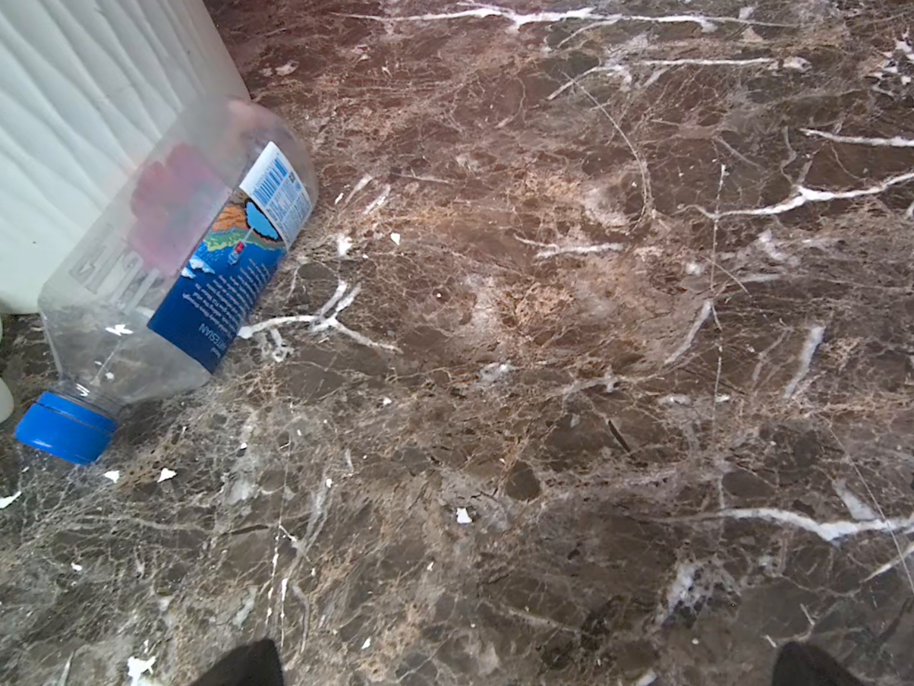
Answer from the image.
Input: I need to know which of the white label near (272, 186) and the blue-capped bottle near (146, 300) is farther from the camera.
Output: the white label
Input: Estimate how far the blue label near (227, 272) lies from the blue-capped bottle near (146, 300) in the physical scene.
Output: approx. 0.037 metres
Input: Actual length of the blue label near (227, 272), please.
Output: approx. 0.101 metres
